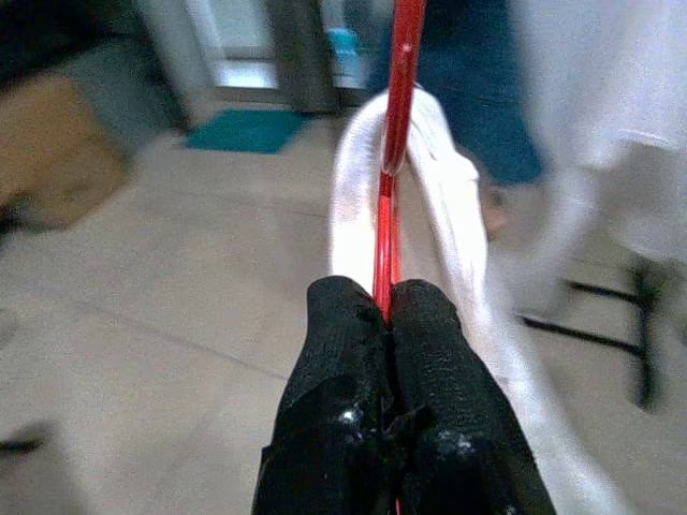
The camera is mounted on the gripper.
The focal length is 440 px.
Point (552,165) sits 63.7 cm from the camera.
The distance from the camera to point (557,355) is 90.8 cm.
Of point (413,185) and point (637,27), the lower depth value goes to point (413,185).
